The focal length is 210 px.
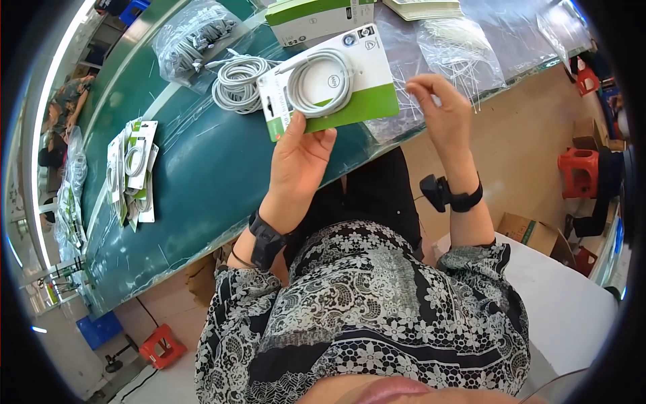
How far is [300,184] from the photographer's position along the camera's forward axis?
267mm

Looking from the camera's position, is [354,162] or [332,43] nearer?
[332,43]

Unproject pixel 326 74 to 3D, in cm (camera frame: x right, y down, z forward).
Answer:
(0.5, -13.5, 19.8)

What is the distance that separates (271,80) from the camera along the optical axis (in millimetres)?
240

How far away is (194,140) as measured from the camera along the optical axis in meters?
0.385

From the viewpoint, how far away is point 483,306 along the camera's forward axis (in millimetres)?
162

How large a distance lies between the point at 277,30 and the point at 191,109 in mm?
262

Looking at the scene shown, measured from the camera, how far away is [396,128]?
0.329 metres

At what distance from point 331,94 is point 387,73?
6.7 centimetres

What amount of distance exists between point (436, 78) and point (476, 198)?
0.586 ft

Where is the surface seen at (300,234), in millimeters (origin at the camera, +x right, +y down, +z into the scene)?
(-53, 93, 516)

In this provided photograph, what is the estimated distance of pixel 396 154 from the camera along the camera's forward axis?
537 mm

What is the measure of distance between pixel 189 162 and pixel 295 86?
32.5 cm

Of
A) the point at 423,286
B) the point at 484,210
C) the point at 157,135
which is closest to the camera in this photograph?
the point at 423,286

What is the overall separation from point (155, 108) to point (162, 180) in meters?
0.207

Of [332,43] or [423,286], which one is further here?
[423,286]

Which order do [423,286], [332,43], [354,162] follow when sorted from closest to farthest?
1. [332,43]
2. [423,286]
3. [354,162]

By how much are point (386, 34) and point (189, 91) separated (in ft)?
1.512

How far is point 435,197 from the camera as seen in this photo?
11.62 inches

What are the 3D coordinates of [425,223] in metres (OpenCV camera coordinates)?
(0.596, 0.148, 1.070)

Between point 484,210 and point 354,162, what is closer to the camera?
point 484,210

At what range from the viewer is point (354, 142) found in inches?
13.50

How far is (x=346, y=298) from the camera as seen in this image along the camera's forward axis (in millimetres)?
225
